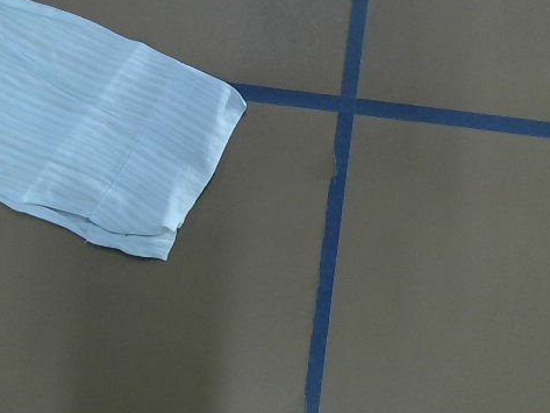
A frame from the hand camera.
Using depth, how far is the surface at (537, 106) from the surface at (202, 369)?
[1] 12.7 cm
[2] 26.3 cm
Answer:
2
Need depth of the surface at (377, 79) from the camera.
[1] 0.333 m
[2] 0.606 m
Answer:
1
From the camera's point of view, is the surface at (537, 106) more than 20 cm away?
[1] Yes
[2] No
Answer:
1
